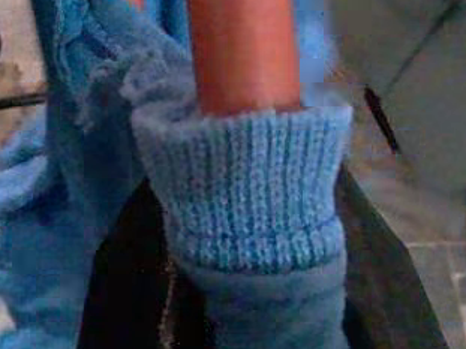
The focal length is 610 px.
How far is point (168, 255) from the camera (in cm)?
6.4
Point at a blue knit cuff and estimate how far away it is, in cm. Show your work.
Pixel: (244, 184)
Edge pixels: (151, 178), (333, 190)
Size in the image = sqrt((333 - 151)**2 + (190 - 178)**2) = 182 px
True size ~ 1.8 cm
Depth = focal length * true size / size in the image = 610 * 1.8 / 182 = 6.0 cm
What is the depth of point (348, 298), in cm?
6.3
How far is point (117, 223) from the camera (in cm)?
7.6
